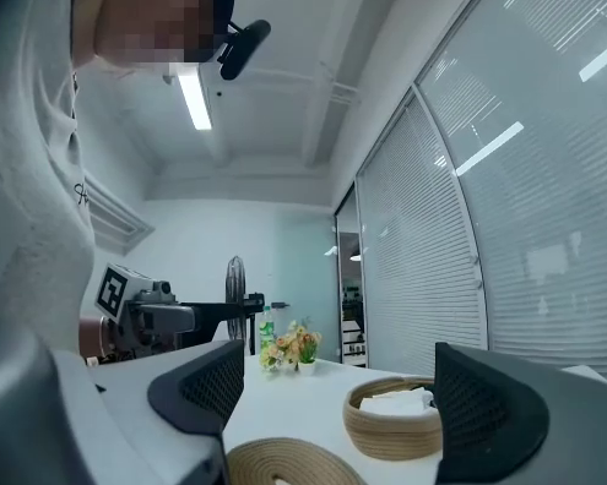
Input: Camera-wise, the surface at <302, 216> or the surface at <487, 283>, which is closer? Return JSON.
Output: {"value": "surface at <487, 283>"}
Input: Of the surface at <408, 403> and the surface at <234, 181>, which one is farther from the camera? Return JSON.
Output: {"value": "surface at <234, 181>"}
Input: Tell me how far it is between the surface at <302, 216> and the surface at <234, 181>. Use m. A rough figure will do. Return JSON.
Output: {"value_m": 1.2}
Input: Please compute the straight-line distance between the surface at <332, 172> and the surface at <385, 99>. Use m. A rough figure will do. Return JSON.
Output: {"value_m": 1.6}
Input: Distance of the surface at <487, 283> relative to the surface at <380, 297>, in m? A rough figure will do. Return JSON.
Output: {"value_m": 0.9}
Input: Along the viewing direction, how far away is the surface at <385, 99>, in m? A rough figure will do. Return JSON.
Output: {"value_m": 1.3}
